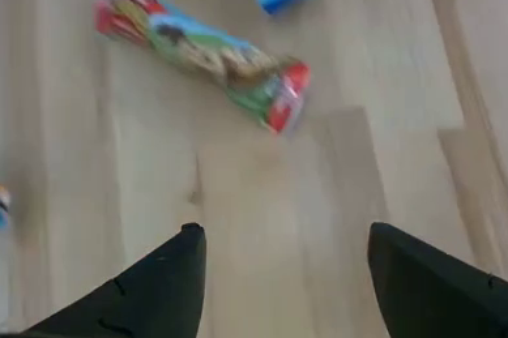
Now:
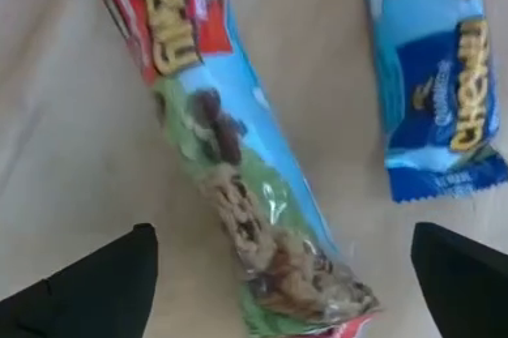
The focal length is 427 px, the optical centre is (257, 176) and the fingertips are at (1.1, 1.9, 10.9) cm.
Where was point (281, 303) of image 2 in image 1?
[246, 83]
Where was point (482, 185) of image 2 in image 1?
out of view
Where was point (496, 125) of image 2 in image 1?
out of view
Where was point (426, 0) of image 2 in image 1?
out of view
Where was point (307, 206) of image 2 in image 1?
[228, 38]
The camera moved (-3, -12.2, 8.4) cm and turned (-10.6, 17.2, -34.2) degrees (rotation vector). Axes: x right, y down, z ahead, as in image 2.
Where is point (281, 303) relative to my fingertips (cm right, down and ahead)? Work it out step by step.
Match in image 1: (246, 83)
Lens distortion: small
Without the rotation = (246, 83) rotated by (10.6, -17.2, 34.2) degrees = (202, -33)
Parallax in y = -33 - 303 = -336 px
Pixels from centre = -33 - 176 = -209 px
Depth = (focal length * move down - pixels from centre * move ahead) / parallax = (427 * (-12.2) - (-209) * 8.4) / (-336) = (-5209.4 - (-1755.6)) / (-336) = -3453.8 / (-336) = 10.3 cm
Right of the camera = (x - centre x) * depth / focal length = (281 - 257) * 10.3 / 427 = 0.6 cm
Down from the camera = (y - centre y) * depth / focal length = (303 - 176) * 10.3 / 427 = 3.1 cm
From the fingertips = (right, down, depth) - fingertips = (0.6, 3.1, 10.3) - (1.1, 1.9, 10.9) = (-0.5, 1.2, -0.6) cm
Would closing now pinch that exact spot? yes
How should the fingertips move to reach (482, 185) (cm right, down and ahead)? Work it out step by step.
Match in image 1: out of view, so can't triangulate
Estimated depth ≈ 11.8 cm
Right of the camera = (x - centre x) * depth / focal length = (482 - 257) * 11.8 / 427 = 6.2 cm
Down from the camera = (y - centre y) * depth / focal length = (185 - 176) * 11.8 / 427 = 0.2 cm
From the fingertips = (right, down, depth) - fingertips = (6.2, 0.2, 11.8) - (1.1, 1.9, 10.9) = (5.1, -1.7, 0.9) cm
Would closing now pinch that exact spot? no
